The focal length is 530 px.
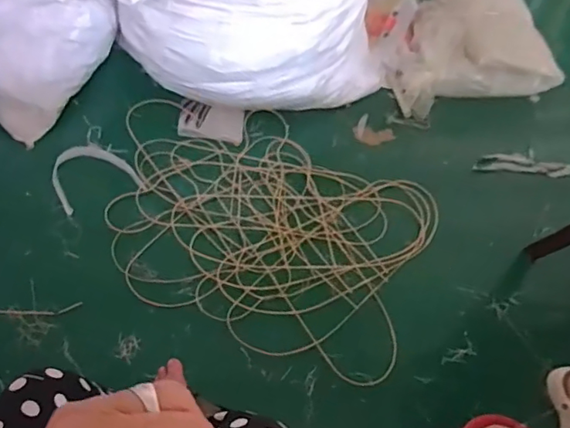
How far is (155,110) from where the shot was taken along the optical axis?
1.815 metres

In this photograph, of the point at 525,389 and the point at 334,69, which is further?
the point at 334,69

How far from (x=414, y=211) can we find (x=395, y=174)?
1.034ft

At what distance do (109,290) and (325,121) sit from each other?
0.988 metres

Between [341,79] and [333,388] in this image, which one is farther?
[341,79]

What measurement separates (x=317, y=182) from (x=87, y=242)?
722mm

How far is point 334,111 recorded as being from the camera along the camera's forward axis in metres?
1.974

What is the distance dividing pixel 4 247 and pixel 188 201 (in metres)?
0.558

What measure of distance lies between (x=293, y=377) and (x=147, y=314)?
42.4 cm

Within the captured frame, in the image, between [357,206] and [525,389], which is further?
[357,206]

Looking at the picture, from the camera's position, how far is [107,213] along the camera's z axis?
4.991 ft

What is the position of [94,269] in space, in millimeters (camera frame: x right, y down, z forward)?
(-536, 153, 1430)

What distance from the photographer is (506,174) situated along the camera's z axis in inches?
75.62

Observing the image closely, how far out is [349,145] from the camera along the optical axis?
203.5cm

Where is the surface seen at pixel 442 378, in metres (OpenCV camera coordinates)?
(0.406, 0.439, 1.453)

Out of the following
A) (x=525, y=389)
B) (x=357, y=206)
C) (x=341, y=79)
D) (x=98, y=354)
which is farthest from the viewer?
(x=341, y=79)

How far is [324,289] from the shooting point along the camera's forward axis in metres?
1.510

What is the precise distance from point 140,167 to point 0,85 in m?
0.493

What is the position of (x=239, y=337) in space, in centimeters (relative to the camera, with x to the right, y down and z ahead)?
(-12.2, 32.6, 138.1)

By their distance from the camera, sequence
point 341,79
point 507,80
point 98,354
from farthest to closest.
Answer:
point 507,80
point 341,79
point 98,354

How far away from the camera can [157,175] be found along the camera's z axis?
64.55 inches

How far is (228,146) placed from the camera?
176.4cm

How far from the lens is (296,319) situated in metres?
1.428
